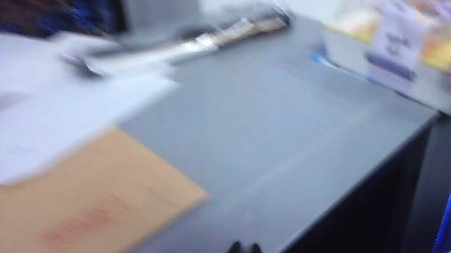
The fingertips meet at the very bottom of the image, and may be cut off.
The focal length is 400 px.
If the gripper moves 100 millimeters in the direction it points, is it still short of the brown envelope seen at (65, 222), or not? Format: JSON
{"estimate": false}

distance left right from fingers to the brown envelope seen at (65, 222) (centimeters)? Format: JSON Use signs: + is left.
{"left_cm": 9.3}

